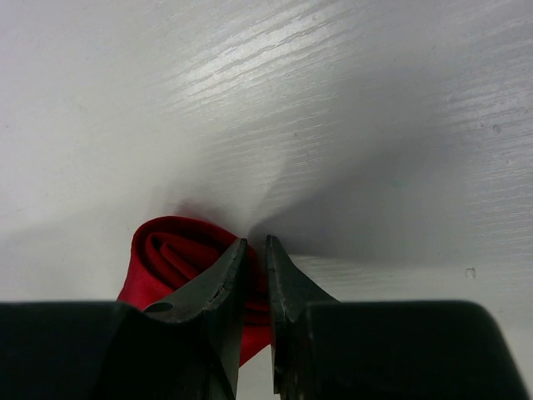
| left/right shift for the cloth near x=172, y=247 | Left by 0.039 m. |
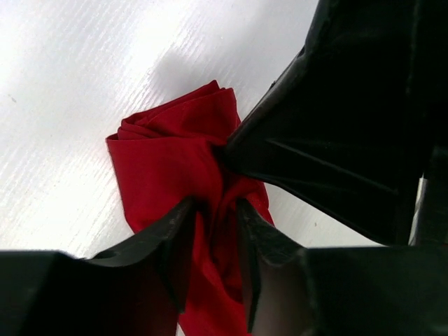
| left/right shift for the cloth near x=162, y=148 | Left by 0.026 m. |
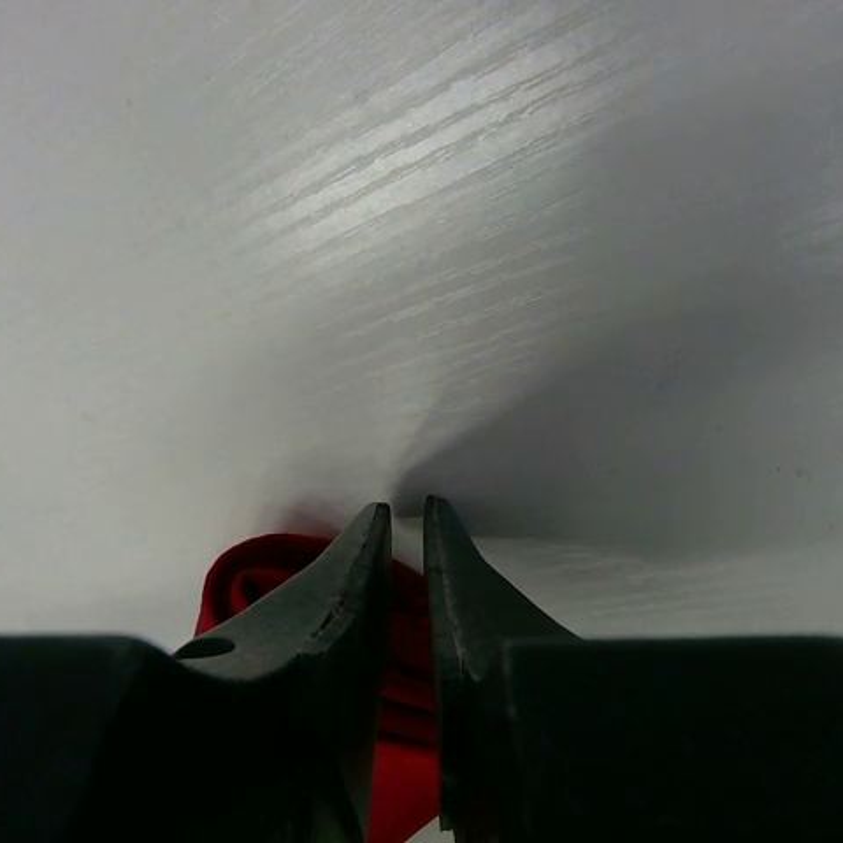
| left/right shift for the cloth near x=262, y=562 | Left by 0.032 m. |
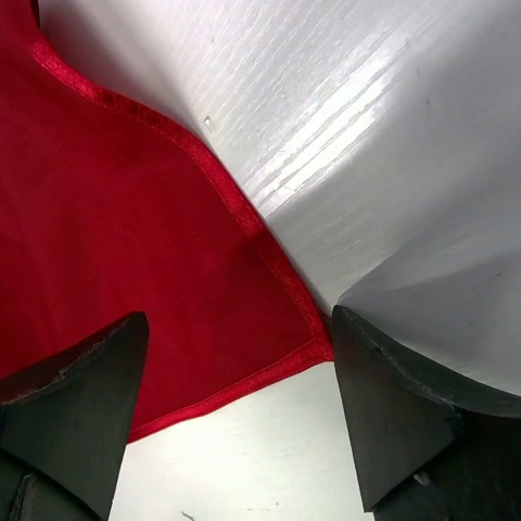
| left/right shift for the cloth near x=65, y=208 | Left by 0.078 m. |
